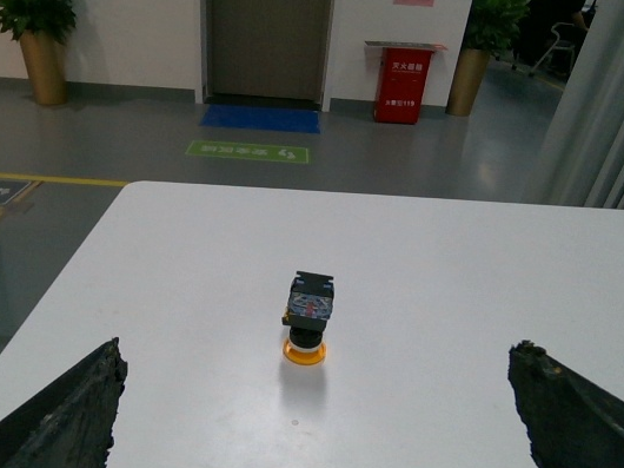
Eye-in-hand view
Q1. Is the yellow button at (305, 314) still farther away than 130 millimetres along the line the tool tip is pointing? Reply YES or NO.
A1. YES

